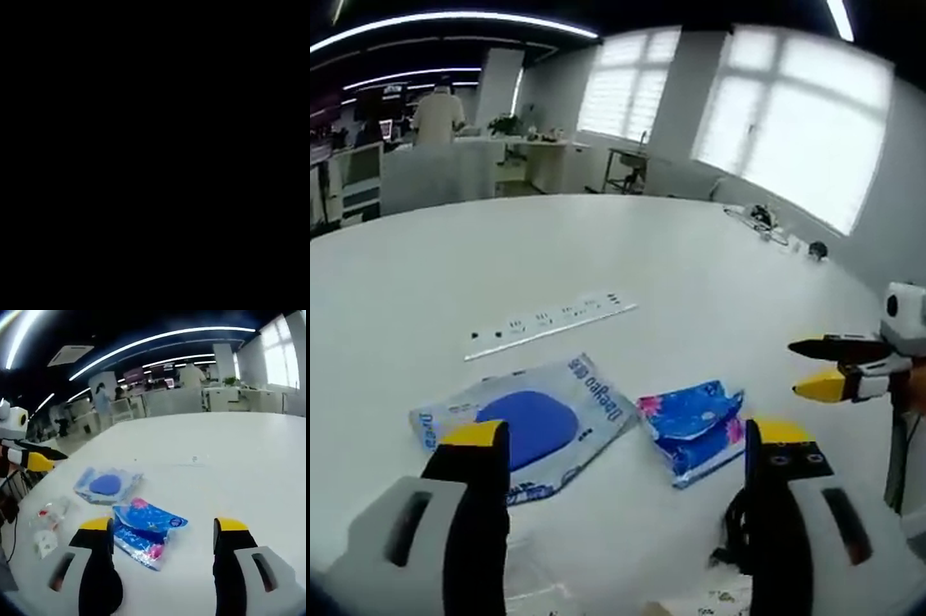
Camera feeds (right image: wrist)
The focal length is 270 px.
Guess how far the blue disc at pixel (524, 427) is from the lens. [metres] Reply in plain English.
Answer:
It's 0.233 m away.
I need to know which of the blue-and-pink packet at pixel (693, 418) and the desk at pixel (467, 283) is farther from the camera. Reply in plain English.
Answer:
the desk
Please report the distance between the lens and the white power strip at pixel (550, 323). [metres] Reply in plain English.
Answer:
Around 0.375 m.
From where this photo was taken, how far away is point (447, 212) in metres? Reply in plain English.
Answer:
0.618 m, roughly.
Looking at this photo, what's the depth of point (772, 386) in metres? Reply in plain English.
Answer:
Its depth is about 0.362 m.
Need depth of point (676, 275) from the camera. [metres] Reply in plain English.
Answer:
The depth is 0.577 m.
